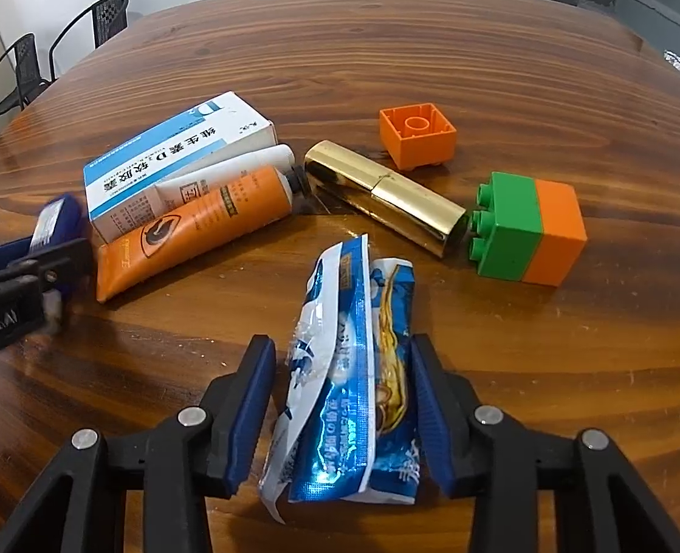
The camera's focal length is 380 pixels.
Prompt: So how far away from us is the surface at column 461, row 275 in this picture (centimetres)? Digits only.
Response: 14.7

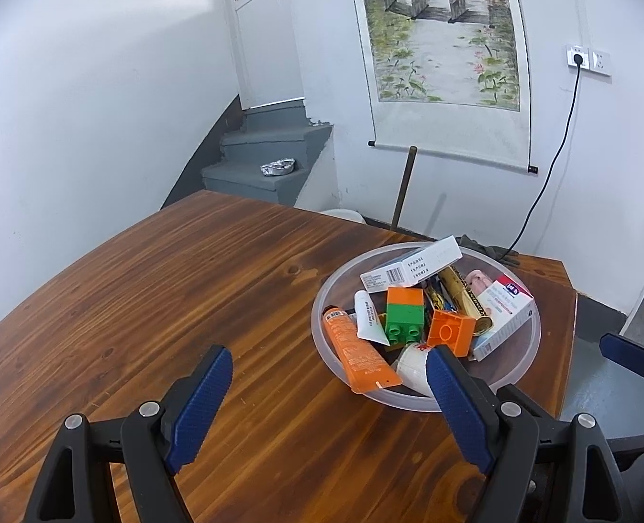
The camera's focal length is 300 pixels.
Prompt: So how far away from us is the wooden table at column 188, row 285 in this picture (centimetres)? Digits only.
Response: 41.3

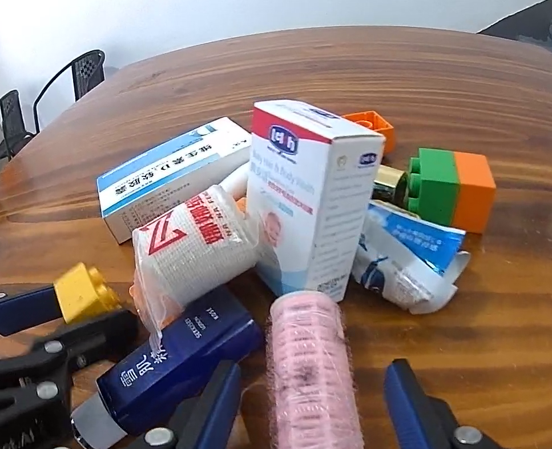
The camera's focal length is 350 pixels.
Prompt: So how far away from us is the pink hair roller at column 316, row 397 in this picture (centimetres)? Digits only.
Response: 8.9

